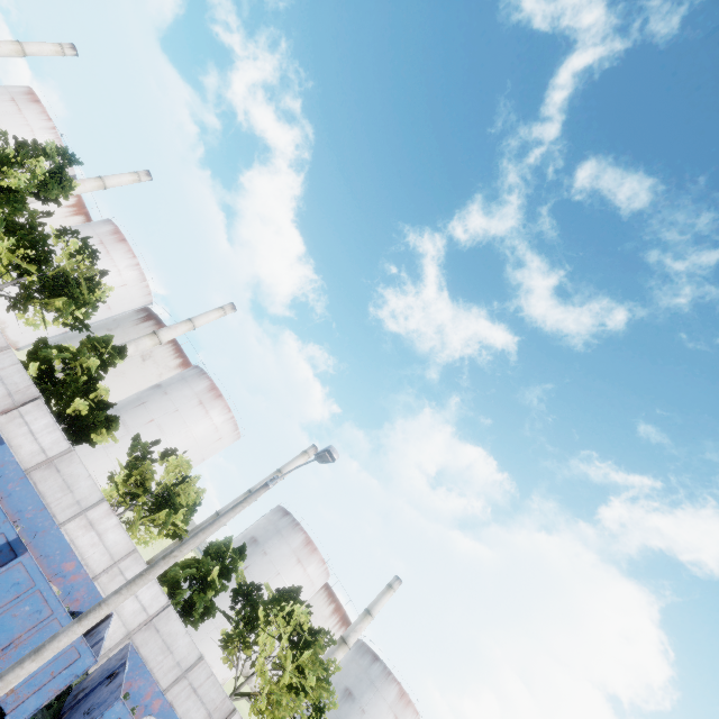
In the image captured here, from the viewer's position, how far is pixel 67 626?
8.80 m

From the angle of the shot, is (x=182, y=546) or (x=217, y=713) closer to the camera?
(x=182, y=546)

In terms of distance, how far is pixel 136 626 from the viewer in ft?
55.1

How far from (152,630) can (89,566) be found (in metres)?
4.21

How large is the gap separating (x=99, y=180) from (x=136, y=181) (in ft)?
15.5

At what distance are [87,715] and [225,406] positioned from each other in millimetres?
40170

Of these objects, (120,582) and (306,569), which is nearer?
(120,582)

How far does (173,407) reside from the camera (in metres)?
46.6

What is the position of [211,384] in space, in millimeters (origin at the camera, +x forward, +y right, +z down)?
(49656, -20406, 3491)

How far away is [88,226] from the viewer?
160 ft

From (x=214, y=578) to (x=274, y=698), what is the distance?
7180mm

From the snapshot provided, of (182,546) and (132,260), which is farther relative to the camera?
(132,260)

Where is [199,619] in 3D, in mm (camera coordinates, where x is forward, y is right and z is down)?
(21656, -9644, 15667)

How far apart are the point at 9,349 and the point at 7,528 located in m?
10.7

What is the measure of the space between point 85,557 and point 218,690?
29.6 feet

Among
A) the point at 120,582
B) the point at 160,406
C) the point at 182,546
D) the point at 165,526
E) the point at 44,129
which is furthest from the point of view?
the point at 44,129

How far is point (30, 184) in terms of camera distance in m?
22.2

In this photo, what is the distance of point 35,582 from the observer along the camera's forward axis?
10711mm

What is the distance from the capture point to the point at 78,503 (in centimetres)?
1700

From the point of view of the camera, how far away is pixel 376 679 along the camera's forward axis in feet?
166

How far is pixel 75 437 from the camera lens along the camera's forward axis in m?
21.7

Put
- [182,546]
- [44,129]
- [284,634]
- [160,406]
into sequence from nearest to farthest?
[182,546] → [284,634] → [160,406] → [44,129]

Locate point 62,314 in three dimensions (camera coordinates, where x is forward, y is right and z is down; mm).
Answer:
(21578, -17836, -2731)
